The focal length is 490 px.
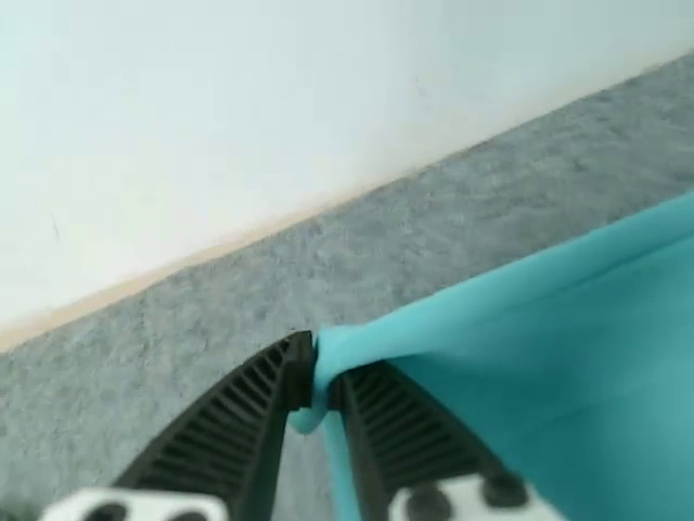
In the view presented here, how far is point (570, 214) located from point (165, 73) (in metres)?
0.202

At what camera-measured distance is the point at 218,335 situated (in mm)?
273

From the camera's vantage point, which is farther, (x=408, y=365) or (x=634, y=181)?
(x=634, y=181)

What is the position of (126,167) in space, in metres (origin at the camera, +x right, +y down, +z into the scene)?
(-0.112, -0.048, 0.253)

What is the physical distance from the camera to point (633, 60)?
10.62 inches

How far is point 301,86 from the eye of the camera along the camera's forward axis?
24.2 cm

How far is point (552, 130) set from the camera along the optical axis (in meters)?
0.274

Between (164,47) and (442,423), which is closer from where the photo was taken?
(442,423)

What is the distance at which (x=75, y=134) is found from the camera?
0.762 ft

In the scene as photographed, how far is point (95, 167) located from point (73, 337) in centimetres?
12.2

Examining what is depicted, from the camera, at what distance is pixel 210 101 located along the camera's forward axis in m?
0.236

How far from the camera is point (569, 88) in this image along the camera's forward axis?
0.275 metres

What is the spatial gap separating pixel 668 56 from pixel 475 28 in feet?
0.392

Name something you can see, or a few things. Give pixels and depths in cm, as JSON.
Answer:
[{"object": "pale wall", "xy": [217, 107], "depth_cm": 24.0}]

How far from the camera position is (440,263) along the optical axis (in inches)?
9.91

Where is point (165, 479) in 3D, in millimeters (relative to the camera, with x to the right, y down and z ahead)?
(-29, 35, 80)

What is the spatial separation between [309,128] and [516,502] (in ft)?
0.722
